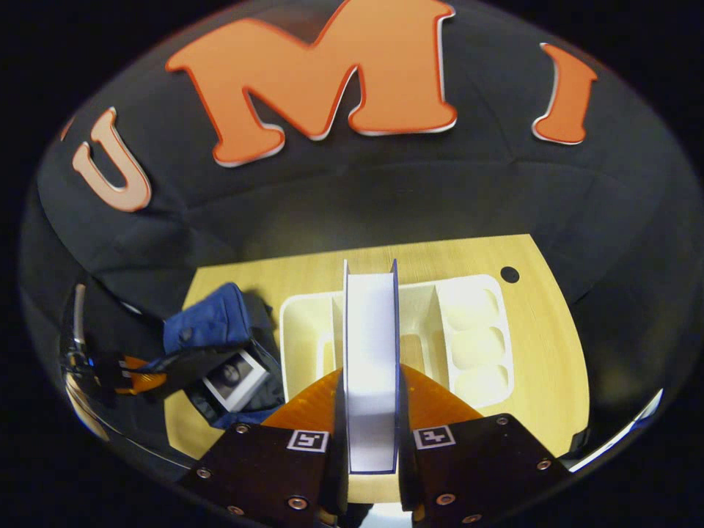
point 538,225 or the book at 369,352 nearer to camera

book at 369,352

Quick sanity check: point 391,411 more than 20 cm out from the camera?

no

